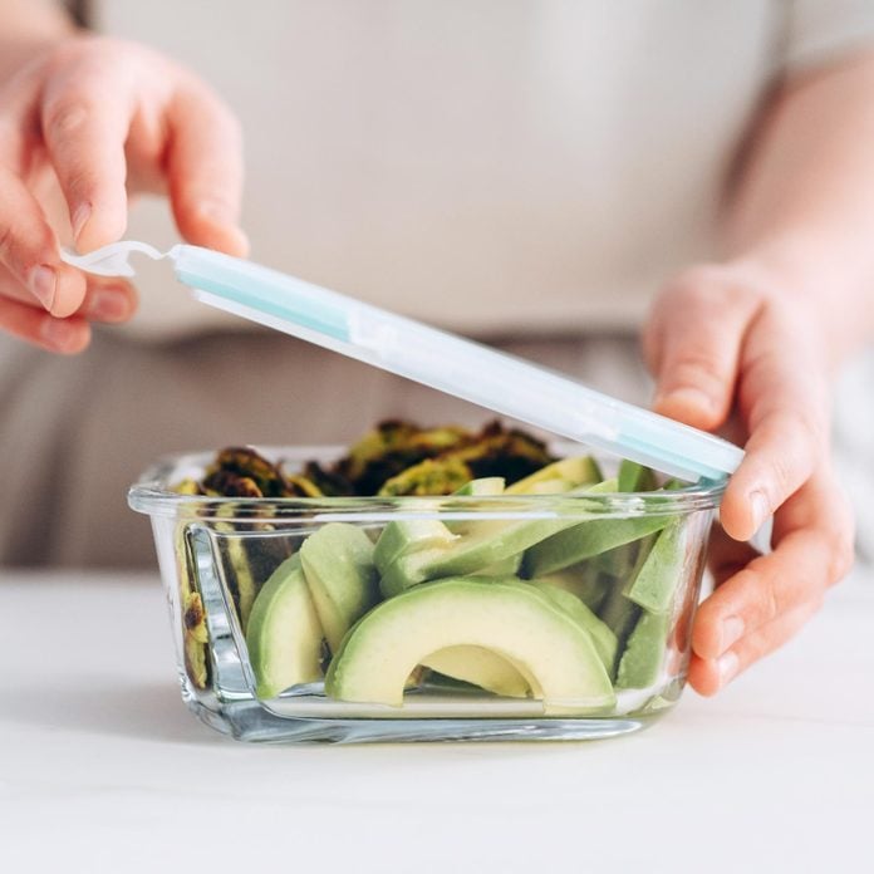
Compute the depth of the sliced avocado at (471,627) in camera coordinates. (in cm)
50.1 cm
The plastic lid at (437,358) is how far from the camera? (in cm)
49.6 cm
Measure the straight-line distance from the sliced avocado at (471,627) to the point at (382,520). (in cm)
3.6 cm
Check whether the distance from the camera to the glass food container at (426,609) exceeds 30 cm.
yep
